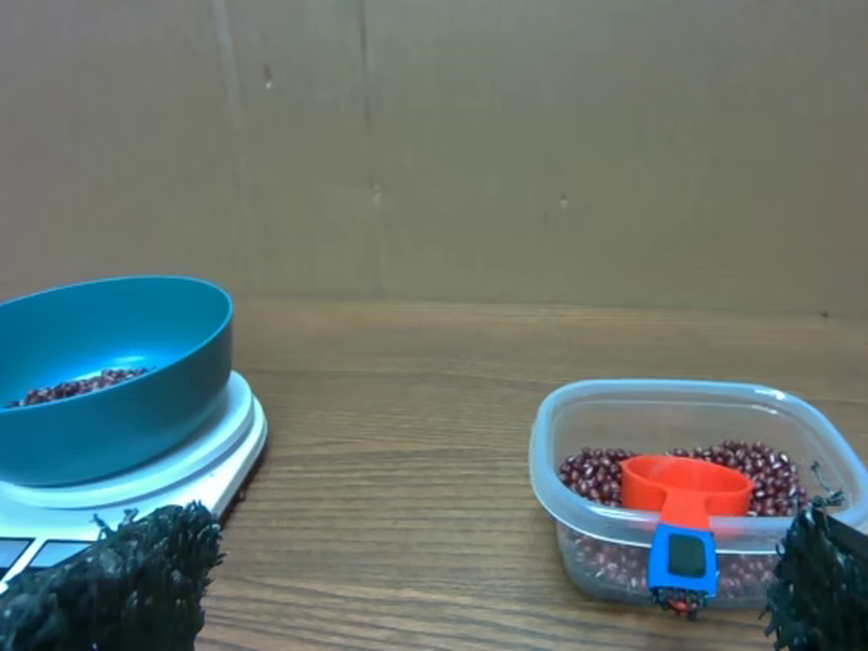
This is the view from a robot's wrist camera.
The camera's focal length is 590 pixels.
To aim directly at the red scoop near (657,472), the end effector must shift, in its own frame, down.
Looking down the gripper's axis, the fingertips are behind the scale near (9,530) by 16 cm.
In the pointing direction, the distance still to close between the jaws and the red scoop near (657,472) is 17 cm.
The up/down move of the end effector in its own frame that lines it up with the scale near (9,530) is 16 cm down.
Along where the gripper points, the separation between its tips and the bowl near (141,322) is 31 cm.
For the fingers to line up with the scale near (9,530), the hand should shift 26 cm to the left.
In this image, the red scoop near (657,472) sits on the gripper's right.
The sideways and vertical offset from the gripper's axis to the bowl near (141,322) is 26 cm to the left and 10 cm down.
